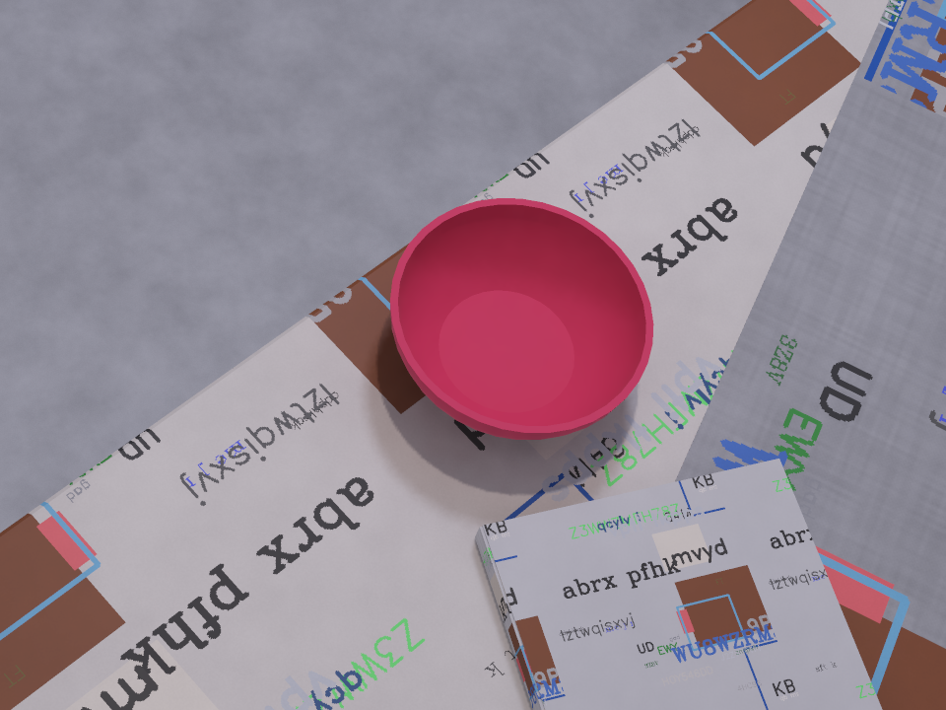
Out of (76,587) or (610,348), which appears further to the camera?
(610,348)

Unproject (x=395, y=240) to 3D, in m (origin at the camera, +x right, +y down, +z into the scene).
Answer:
(-0.070, -0.105, 1.893)

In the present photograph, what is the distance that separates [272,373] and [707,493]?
0.575 ft

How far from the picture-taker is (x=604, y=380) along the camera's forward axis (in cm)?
81.9

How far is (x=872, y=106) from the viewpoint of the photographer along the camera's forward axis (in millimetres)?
928

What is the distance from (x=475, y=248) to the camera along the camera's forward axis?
83.5 centimetres

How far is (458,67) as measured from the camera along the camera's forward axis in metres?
2.00

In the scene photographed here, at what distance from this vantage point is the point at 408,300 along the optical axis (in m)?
0.81

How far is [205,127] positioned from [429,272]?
1126 mm

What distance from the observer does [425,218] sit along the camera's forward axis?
191.0 cm

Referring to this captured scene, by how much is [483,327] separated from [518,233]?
0.04m

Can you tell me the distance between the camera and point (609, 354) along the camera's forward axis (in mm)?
825

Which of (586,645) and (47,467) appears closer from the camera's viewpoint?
(586,645)

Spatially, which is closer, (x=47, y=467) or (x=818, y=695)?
(x=818, y=695)

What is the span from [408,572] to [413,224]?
1.14m

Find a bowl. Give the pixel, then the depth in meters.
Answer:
(520, 319), 0.837 meters

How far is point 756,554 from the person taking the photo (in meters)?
0.80

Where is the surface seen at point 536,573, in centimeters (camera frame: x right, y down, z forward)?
(2.4, 8.2, 77.7)
